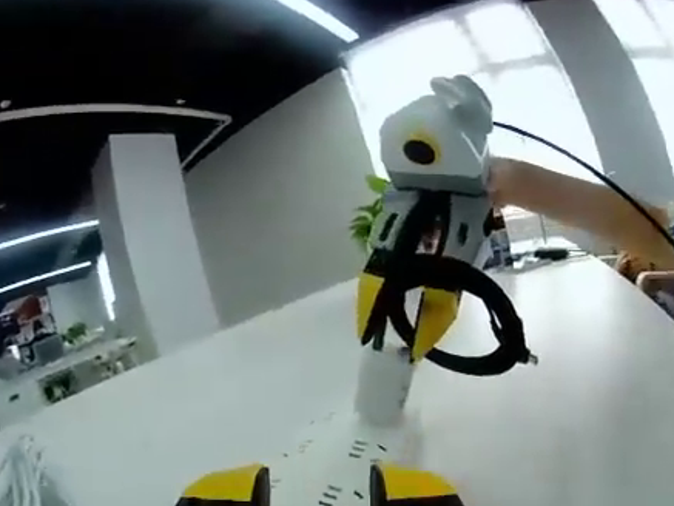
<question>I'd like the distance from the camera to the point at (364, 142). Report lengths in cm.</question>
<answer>about 245.7 cm</answer>
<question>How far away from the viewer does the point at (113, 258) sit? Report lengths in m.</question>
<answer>about 2.271 m</answer>
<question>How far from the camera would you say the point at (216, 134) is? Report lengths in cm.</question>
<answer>about 309.8 cm</answer>
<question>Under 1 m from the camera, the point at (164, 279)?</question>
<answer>no</answer>
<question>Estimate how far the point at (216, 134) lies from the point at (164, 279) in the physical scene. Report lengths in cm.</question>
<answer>about 165.4 cm</answer>
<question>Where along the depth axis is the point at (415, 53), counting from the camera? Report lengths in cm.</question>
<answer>about 215.1 cm</answer>
